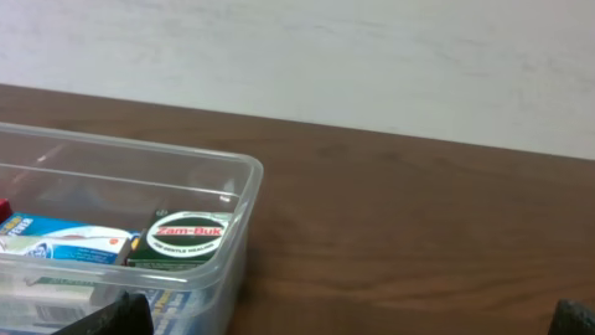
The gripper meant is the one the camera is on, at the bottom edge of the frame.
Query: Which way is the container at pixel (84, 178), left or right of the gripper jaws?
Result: left
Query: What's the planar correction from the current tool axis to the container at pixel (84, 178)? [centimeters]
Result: 19.7 to the left, then 4.8 down
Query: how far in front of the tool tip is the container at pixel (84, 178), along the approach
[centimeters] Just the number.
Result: 19.6
